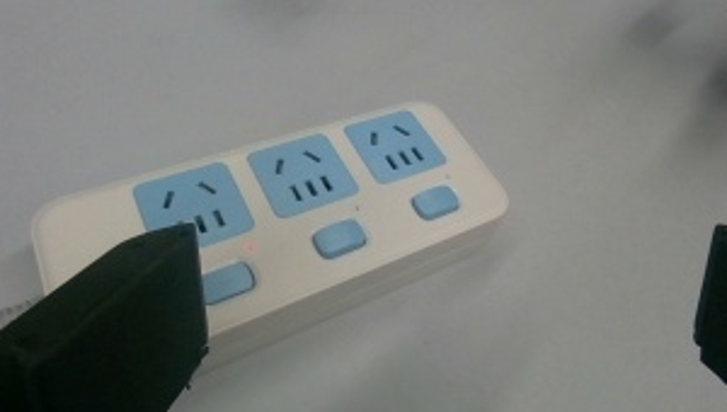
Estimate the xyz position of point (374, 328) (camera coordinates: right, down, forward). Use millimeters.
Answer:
(5, 48, 205)

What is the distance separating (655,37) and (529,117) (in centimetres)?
14.6

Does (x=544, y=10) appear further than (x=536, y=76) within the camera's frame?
Yes

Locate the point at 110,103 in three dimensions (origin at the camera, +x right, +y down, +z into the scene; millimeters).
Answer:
(-119, -49, 257)

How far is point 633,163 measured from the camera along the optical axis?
27.7cm

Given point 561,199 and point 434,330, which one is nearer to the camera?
point 434,330

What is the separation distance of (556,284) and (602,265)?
2.8 cm

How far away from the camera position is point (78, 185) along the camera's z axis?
0.23 m

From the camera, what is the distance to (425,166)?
0.715 ft

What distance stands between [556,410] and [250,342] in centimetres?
11.6

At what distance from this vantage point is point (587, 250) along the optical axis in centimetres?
23.9

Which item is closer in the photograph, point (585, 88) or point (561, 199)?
point (561, 199)

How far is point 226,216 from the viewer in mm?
193

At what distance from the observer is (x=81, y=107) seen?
25.3cm

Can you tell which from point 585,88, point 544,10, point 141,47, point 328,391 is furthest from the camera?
point 544,10

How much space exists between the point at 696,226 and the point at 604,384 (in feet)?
0.36

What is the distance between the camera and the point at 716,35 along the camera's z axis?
0.37 meters

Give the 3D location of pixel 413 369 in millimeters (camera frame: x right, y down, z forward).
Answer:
(19, 62, 197)

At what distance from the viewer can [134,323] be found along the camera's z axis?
0.235ft

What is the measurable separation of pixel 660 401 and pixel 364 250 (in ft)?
0.44

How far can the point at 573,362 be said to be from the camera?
20.5 centimetres

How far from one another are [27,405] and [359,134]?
0.18m

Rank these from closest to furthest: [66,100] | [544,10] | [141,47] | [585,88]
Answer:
[66,100]
[141,47]
[585,88]
[544,10]
